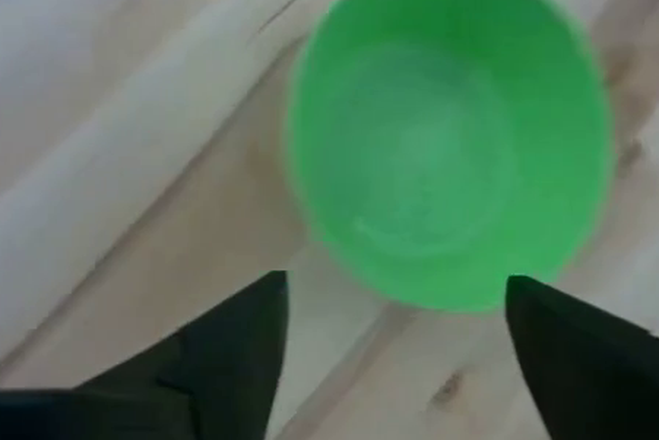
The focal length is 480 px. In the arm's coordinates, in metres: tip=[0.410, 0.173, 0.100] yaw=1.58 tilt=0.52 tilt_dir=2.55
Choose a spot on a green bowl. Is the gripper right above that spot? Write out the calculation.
Green bowl: at (447, 133)
Where the gripper would land: (318, 274)
Error right in the image: about 0.055 m
Error up in the image: about 0.059 m
Image right, in the arm's axes = (cos(yaw), sin(yaw)) = (cos(1.58), sin(1.58)) = (-0.009, 1.000)
Image up, in the arm's axes = (-sin(yaw), cos(yaw)) = (-1.000, -0.009)
Move = error right * image right + error up * image up = 0.055 * (-0.009, 1.000) + 0.059 * (-1.000, -0.009) = (-0.059, 0.054) m
New position = tip + move = (0.410, 0.173) + (-0.059, 0.054) = (0.351, 0.227) m
Distance to move = sqrt((-0.059)^2 + 0.054^2) = 0.080 m
Lined up (within 0.02 m)? 0.080 >= 0.02, so no
